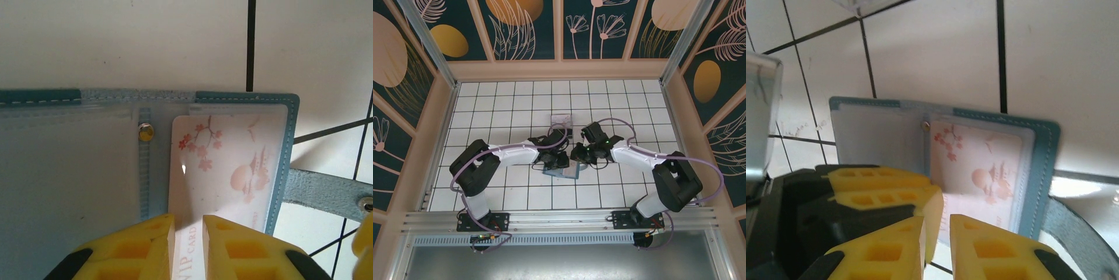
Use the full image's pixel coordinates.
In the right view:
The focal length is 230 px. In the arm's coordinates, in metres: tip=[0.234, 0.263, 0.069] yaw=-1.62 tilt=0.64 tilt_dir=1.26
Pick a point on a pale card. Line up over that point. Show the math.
Pale card: pixel (979, 174)
Spot straight below the gripper: (991, 177)
Gap right in the picture ≈ -0.007 m
Gap up in the picture ≈ 0.001 m
Picture right, in the arm's axes = (cos(yaw), sin(yaw)) = (cos(-1.62), sin(-1.62)) = (-0.049, -0.999)
Picture up, in the arm's axes = (-sin(yaw), cos(yaw)) = (0.999, -0.049)
Move = gap right × picture right + gap up × picture up = -0.007 × (-0.049, -0.999) + 0.001 × (0.999, -0.049) = (0.001, 0.007) m
Target = tip + move = (0.234, 0.263) + (0.001, 0.007) = (0.235, 0.270) m
Length of the move = √(0.001² + 0.007²) = 0.007 m
Lined up already (within 0.02 m)? 0.007 < 0.02, so yes
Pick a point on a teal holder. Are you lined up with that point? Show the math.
Teal holder: pixel (892, 137)
Spot straight below the gripper: (991, 177)
Gap right in the picture ≈ -0.082 m
Gap up in the picture ≈ 0.012 m
Picture right, in the arm's axes = (cos(yaw), sin(yaw)) = (cos(-1.62), sin(-1.62)) = (-0.049, -0.999)
Picture up, in the arm's axes = (-sin(yaw), cos(yaw)) = (0.999, -0.049)
Move = gap right × picture right + gap up × picture up = -0.082 × (-0.049, -0.999) + 0.012 × (0.999, -0.049) = (0.016, 0.081) m
Target = tip + move = (0.234, 0.263) + (0.016, 0.081) = (0.250, 0.344) m
Length of the move = √(0.016² + 0.081²) = 0.083 m
Lined up (within 0.02 m)? 0.083 ≥ 0.02, so no
